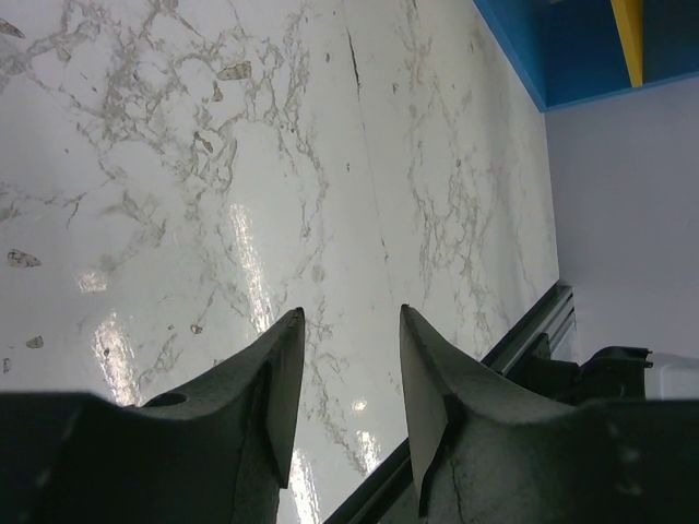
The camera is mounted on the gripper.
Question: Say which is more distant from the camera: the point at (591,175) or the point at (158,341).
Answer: point at (591,175)

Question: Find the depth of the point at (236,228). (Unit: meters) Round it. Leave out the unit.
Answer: 0.24

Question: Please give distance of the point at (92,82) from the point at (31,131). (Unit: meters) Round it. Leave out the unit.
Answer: 0.04

